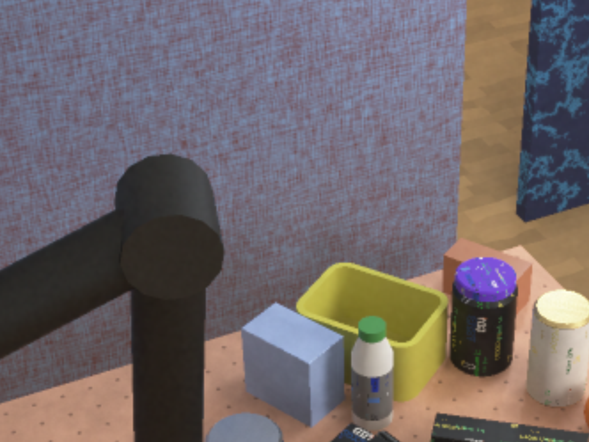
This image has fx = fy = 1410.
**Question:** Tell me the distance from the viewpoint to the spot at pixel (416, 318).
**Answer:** I'd estimate 166 cm.

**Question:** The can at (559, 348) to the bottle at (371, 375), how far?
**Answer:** 21 cm or so.

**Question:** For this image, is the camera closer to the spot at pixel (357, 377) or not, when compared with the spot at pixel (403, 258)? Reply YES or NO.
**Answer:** YES

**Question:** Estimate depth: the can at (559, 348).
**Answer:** The camera is 153 cm from the can at (559, 348).

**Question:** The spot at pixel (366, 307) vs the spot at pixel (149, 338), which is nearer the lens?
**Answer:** the spot at pixel (149, 338)

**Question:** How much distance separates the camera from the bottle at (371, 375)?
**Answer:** Roughly 151 cm from the viewpoint.

